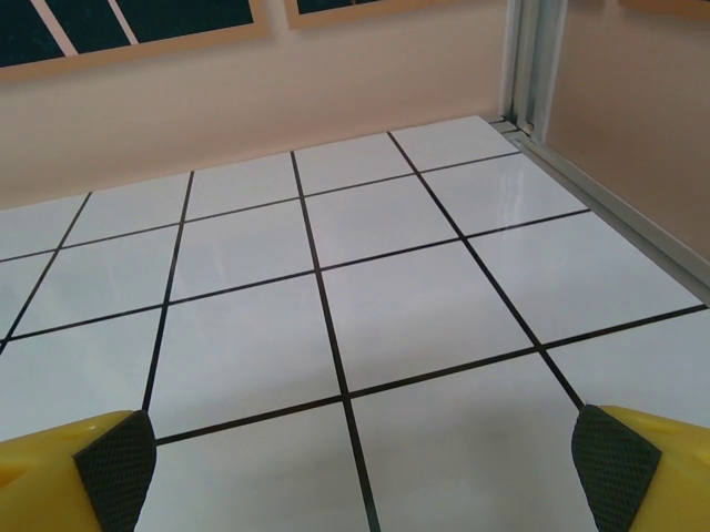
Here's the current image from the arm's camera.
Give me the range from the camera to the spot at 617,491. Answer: 8.2 cm
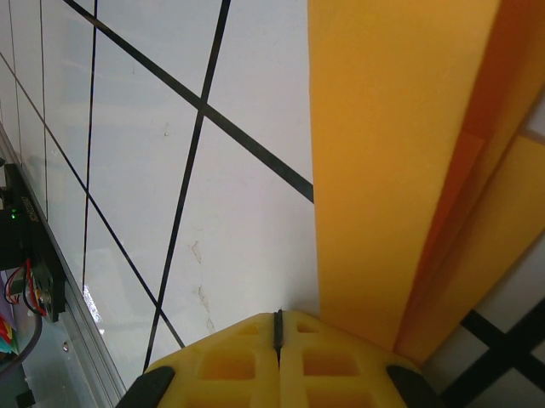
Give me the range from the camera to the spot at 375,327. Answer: 7.2 cm
